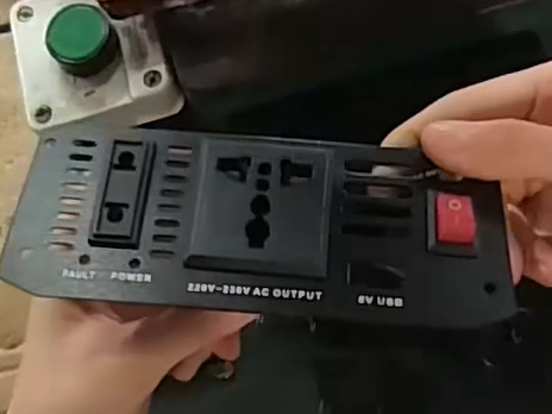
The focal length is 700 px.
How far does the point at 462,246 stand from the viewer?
203 millimetres

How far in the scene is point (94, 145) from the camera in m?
0.219

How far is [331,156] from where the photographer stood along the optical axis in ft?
0.707

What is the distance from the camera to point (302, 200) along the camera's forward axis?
8.20 inches

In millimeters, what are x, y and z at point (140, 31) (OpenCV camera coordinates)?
(-60, -77, 318)

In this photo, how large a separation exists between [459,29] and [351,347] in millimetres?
143

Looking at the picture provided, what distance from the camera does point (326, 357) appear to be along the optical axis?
0.316m

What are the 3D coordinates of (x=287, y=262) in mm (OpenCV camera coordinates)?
(3, 16, 199)

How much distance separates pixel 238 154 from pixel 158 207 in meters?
0.029

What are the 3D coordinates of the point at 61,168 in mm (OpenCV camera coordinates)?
(-66, -11, 216)

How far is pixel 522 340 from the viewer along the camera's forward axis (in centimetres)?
31.1

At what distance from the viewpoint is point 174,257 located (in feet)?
0.664

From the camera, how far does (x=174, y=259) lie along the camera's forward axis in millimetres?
202

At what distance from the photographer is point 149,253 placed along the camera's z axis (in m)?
0.203

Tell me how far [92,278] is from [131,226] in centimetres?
1.9
